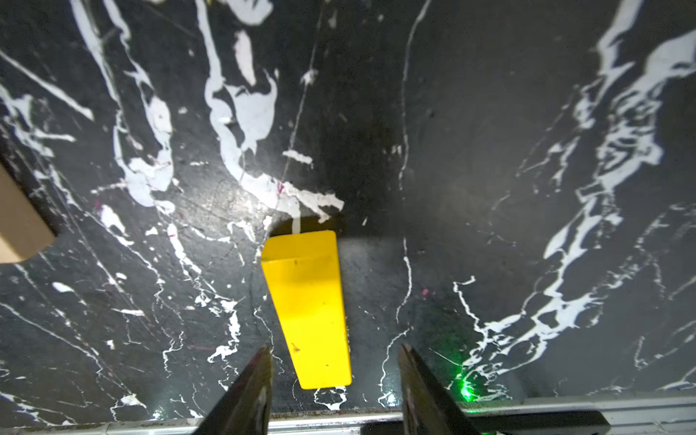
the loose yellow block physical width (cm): 3.0
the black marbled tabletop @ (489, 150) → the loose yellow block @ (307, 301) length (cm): 9.0
